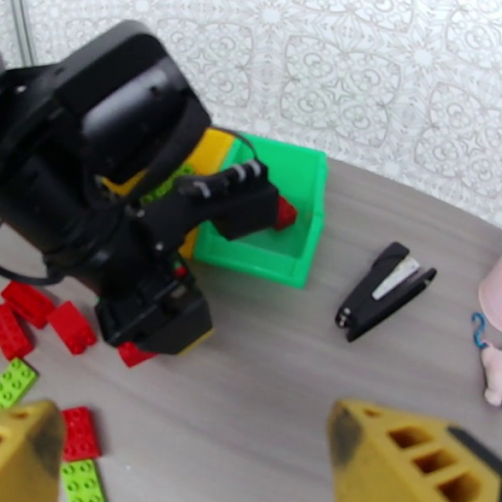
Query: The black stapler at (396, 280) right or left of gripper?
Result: right
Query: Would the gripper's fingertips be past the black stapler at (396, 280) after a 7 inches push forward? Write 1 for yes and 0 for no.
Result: 0
